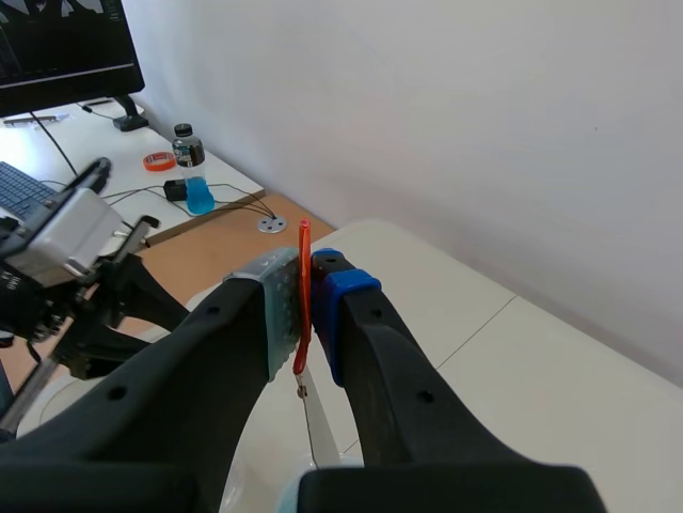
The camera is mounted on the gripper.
the small bottle at column 195, row 167 depth value	1017 mm.
the surface at column 637, row 352 range from camera	639 mm.
the surface at column 286, row 418 z distance from camera	436 mm.
the small bottle at column 195, row 167 / the surface at column 615, row 145 distance	867 mm.
